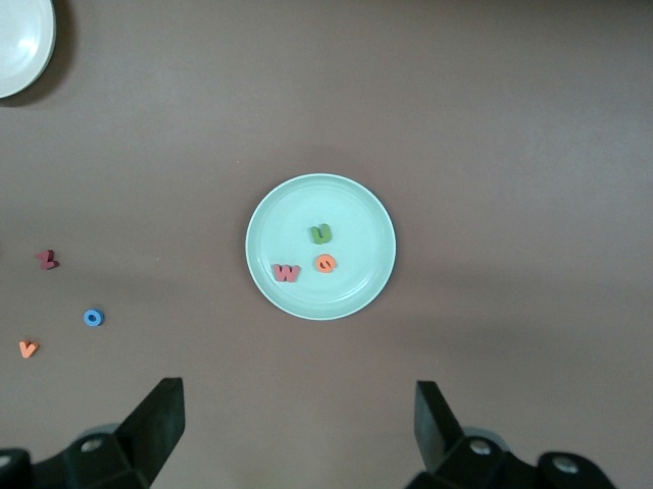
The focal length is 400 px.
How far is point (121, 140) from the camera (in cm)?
52.6
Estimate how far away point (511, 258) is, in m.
0.548
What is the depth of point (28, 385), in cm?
59.6
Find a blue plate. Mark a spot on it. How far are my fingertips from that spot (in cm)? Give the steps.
Where the fingertips would meet: pixel (303, 389), depth ≈ 16.4 cm
Blue plate: pixel (311, 201), depth ≈ 53.0 cm
Ahead = object depth - fingertip depth = 53.0 - 16.4 = 36.6 cm
Right of the fingertips ≈ -1.2 cm
Down from the fingertips ≈ -12.0 cm
Straight-line distance = √(ahead² + right² + down²) = √(36.6² + (-1.2)² + (-12.0)²) = 38.5 cm
